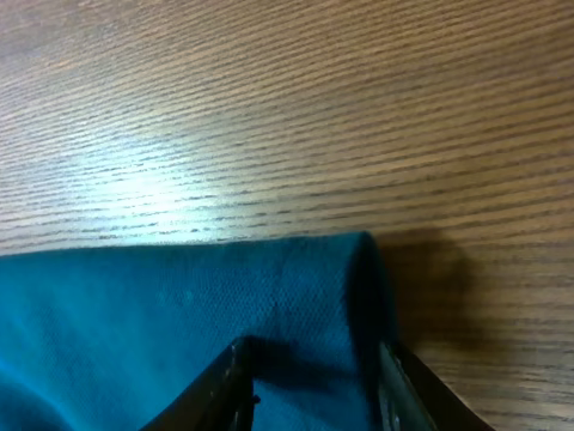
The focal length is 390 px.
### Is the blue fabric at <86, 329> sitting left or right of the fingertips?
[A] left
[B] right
[A]

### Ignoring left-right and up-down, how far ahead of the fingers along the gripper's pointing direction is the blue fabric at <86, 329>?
2.7 centimeters

